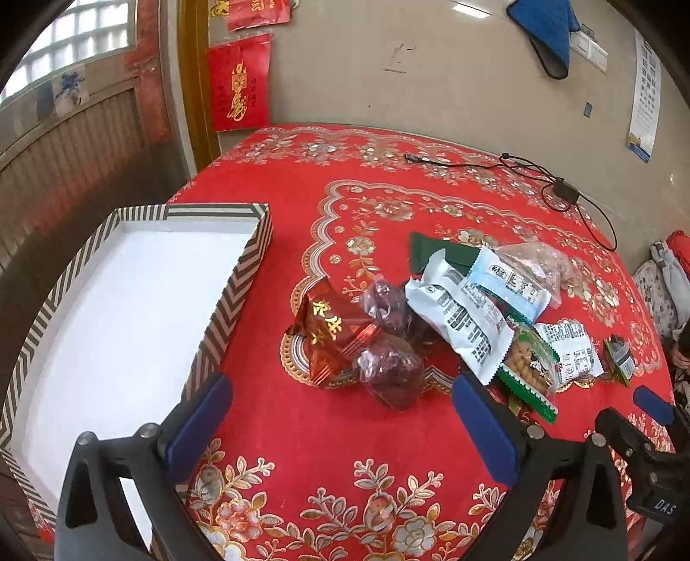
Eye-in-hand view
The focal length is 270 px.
I want to know how far the point at (x=216, y=239) is from the camera. Answer in m. Answer in a sentence. I'd say 0.245 m.
Relative to the camera, is the point at (x=266, y=301) farther off than the point at (x=397, y=194)? no
I'm wondering how far the point at (x=397, y=194) is from the point at (x=266, y=301). Answer in m. Tell me briefly. About 0.225 m, straight-line.
